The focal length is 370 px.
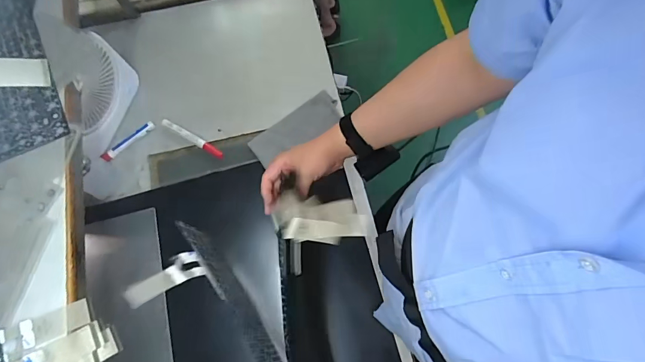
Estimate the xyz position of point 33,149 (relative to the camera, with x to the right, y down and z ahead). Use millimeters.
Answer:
(-348, -39, 451)

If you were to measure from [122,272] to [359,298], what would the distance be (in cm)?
41.8

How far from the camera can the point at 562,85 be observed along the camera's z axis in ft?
0.79

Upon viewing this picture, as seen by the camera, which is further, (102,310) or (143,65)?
(143,65)

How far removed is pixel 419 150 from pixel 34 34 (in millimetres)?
680

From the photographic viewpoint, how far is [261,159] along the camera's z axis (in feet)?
2.37

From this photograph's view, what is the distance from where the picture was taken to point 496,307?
1.051 ft

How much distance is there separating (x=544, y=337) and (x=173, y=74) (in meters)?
0.82

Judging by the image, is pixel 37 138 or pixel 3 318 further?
pixel 37 138

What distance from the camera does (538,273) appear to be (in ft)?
0.88

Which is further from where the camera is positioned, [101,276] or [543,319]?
[101,276]

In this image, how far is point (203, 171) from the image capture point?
0.71m

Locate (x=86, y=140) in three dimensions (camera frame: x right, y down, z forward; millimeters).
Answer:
(-430, -75, 681)

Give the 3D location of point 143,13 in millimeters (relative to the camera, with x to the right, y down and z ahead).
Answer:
(-398, -374, 833)

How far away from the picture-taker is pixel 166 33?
825 millimetres

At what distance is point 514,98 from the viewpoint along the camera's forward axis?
0.940 feet

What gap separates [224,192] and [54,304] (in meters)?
0.36

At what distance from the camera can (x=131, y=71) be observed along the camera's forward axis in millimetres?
744

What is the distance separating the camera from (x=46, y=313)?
0.39m

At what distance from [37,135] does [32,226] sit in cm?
11.6

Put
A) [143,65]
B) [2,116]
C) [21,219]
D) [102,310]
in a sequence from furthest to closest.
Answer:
[143,65] > [102,310] > [2,116] > [21,219]

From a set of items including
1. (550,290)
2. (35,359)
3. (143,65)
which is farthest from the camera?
(143,65)

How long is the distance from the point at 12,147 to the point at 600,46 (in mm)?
585
